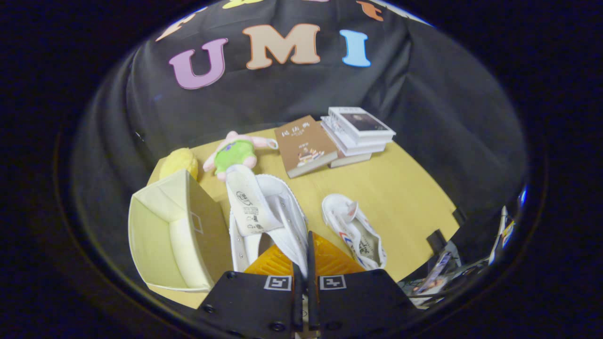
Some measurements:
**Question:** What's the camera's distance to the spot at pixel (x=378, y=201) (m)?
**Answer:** About 0.417 m

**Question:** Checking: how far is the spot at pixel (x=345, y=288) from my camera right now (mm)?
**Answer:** About 53 mm

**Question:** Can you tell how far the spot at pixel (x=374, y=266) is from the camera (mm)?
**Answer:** About 217 mm

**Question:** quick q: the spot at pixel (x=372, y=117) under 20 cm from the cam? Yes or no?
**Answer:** No

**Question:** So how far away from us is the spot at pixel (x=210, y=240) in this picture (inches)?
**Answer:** About 8.7 in

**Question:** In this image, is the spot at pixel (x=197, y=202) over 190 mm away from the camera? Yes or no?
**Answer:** Yes

